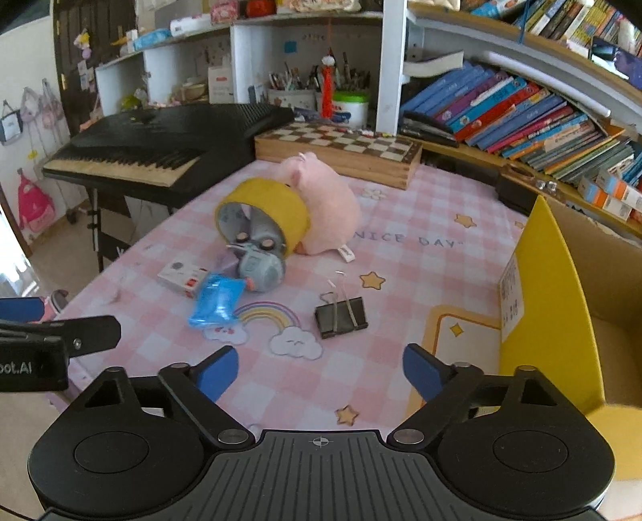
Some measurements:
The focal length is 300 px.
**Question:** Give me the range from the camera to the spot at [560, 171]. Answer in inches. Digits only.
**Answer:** 18.8

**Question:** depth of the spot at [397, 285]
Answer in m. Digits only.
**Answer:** 0.296

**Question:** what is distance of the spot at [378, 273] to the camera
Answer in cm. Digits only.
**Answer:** 30.9

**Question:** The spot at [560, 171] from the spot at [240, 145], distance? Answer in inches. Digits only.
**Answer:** 26.7

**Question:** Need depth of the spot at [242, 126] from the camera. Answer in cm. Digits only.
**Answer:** 55.2

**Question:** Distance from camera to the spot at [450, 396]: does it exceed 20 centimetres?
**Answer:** no

